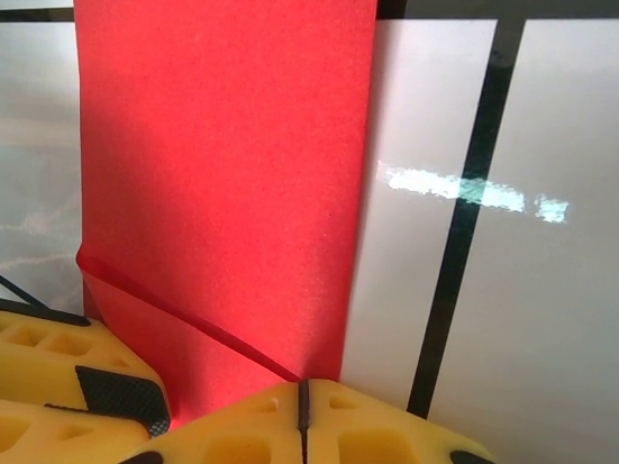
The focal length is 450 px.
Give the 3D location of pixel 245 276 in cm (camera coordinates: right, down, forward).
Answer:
(-1.4, 1.0, 9.9)

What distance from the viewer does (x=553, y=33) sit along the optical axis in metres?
0.063

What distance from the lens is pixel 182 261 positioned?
11.0 centimetres

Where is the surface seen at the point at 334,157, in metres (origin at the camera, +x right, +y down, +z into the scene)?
(0.005, -0.014, 0.083)

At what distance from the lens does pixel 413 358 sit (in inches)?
3.19

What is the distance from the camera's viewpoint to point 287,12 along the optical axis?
0.273 feet

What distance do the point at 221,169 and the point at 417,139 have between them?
44 millimetres

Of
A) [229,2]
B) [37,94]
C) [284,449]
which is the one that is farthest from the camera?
[37,94]

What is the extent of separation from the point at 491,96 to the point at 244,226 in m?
0.054

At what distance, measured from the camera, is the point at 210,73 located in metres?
0.096

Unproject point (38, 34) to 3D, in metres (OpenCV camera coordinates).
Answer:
(-0.085, -0.062, 0.137)

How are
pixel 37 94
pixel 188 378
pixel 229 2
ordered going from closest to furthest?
pixel 229 2 < pixel 188 378 < pixel 37 94

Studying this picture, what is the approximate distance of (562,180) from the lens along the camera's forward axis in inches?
2.55

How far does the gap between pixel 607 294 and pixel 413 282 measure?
0.028 m

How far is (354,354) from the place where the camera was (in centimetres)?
8.8

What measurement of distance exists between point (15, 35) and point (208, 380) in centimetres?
13.1

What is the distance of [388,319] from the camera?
0.083m

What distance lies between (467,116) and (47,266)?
14.7cm

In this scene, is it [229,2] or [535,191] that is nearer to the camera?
[535,191]

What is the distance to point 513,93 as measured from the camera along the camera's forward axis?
0.067 metres

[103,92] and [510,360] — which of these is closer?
[510,360]

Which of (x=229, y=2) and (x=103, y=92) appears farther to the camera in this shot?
(x=103, y=92)
